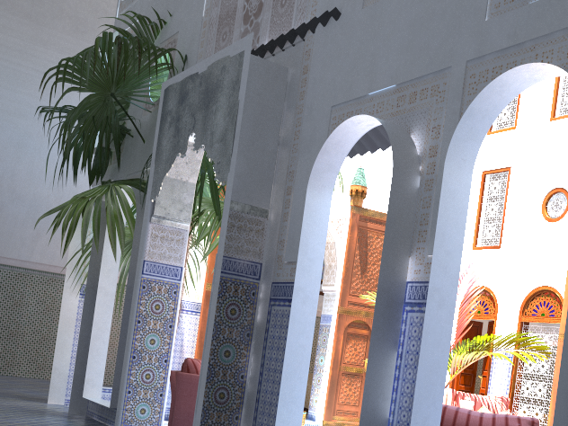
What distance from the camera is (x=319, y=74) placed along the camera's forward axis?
13.9ft

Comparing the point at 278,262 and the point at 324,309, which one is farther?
the point at 324,309

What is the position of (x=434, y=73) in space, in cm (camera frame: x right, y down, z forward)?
(63, -58, 342)

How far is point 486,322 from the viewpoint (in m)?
12.2

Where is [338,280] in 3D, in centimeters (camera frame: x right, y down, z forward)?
(60, 75, 871)

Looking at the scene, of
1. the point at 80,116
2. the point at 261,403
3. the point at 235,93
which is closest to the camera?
the point at 261,403

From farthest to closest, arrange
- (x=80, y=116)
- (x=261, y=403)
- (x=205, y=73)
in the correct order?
(x=80, y=116), (x=205, y=73), (x=261, y=403)

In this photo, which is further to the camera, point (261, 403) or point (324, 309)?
point (324, 309)

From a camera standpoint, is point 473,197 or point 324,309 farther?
point 473,197

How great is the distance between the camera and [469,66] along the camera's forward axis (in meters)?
3.24

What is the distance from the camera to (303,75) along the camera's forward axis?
14.4ft

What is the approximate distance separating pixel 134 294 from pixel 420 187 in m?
2.47

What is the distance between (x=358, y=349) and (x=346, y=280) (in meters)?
0.78

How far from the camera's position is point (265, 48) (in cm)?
482

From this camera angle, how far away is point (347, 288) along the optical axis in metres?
8.66

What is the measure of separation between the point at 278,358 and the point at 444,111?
4.98 ft

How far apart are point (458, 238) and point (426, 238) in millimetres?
224

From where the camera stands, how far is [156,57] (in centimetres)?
577

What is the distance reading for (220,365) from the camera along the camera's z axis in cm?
418

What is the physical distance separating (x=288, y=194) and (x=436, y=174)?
3.82 ft

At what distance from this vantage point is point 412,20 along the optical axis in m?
3.63

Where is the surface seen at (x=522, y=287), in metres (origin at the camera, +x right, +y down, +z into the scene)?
(2.68, 0.82, 8.73)

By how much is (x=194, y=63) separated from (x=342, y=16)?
1851 millimetres
